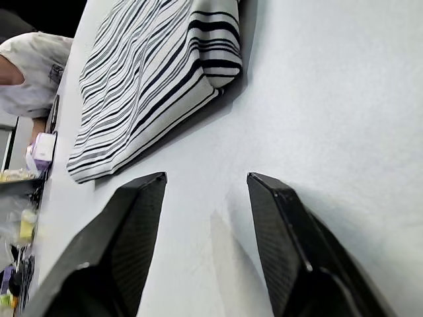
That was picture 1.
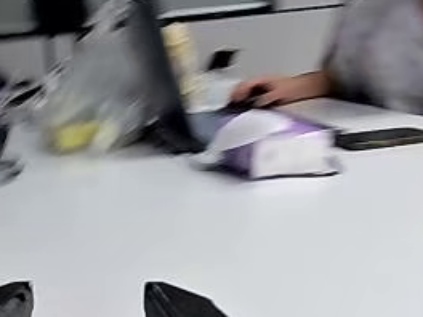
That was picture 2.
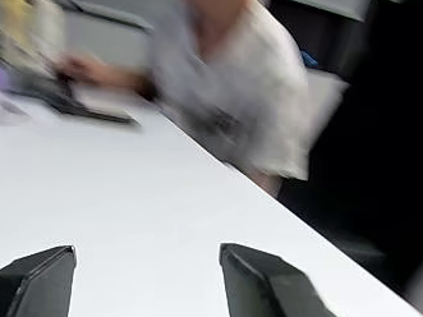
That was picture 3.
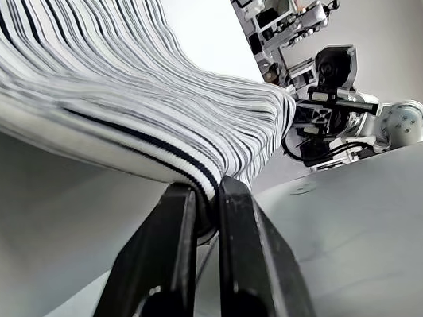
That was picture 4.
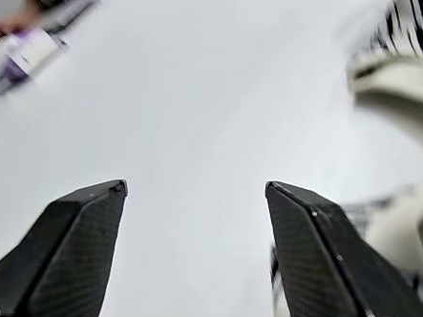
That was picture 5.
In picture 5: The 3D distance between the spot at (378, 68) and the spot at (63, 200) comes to 210 millimeters.
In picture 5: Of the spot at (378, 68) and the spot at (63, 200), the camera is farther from the spot at (378, 68).
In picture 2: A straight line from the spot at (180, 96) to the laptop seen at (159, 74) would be 53 millimeters long.
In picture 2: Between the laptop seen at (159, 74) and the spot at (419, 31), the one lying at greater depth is the spot at (419, 31).
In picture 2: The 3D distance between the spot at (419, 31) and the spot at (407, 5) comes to 53 millimeters.
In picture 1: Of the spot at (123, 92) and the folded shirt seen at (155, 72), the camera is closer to the folded shirt seen at (155, 72).
